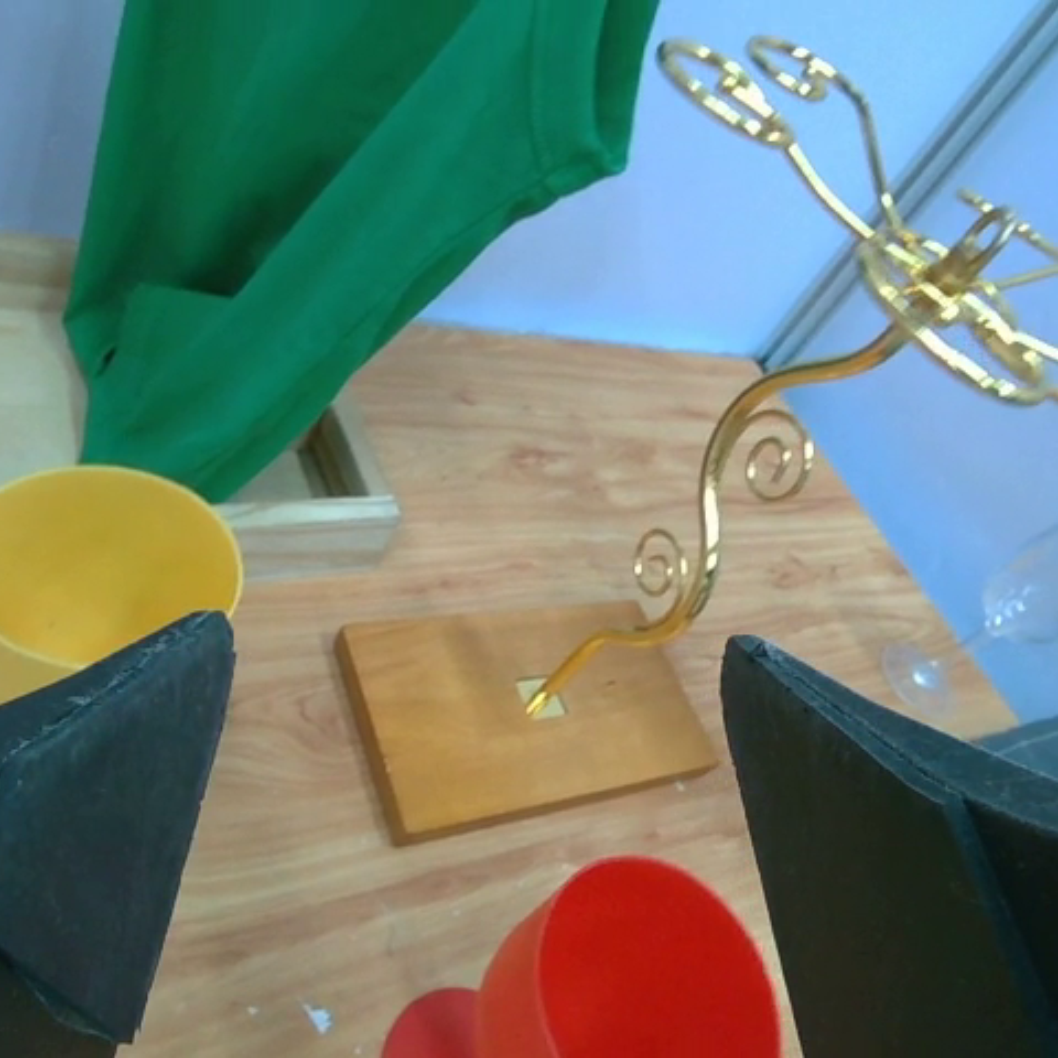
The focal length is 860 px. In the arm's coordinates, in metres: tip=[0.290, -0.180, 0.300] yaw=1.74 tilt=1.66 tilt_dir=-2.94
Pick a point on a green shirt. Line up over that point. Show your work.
Green shirt: at (309, 159)
Where the gripper would land: below the picture
Error right in the picture ~ -0.064 m
Error up in the picture ~ 0.336 m
Picture right, in the arm's axes = (cos(yaw), sin(yaw)) = (cos(1.74), sin(1.74)) = (-0.168, 0.986)
Picture up, in the arm's axes = (-sin(yaw), cos(yaw)) = (-0.986, -0.168)
Move = error right * picture right + error up * picture up = -0.064 * (-0.168, 0.986) + 0.336 * (-0.986, -0.168) = (-0.321, -0.120) m
Target = tip + move = (0.290, -0.180) + (-0.321, -0.120) = (-0.031, -0.300) m
Distance to move = sqrt((-0.321)**2 + (-0.120)**2) = 0.343 m
Lined up already (within 0.02 m)? 0.343 >= 0.02, so no
